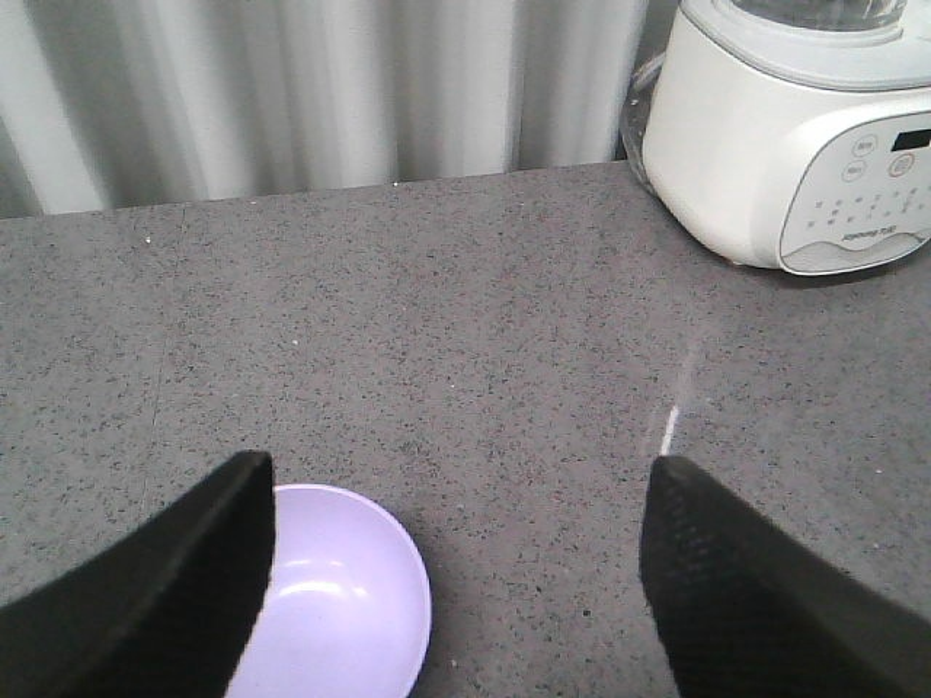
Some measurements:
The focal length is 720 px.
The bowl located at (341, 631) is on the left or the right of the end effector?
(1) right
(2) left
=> (2)
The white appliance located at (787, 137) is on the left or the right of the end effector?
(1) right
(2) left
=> (1)
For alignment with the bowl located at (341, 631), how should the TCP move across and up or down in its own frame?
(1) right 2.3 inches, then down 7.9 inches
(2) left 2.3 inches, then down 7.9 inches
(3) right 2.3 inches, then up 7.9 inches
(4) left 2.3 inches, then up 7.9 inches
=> (2)
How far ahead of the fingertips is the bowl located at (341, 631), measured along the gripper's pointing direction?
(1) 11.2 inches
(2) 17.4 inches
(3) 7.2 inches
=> (3)
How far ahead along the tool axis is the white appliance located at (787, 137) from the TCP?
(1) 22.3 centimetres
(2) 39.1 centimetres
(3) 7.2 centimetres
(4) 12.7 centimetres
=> (2)
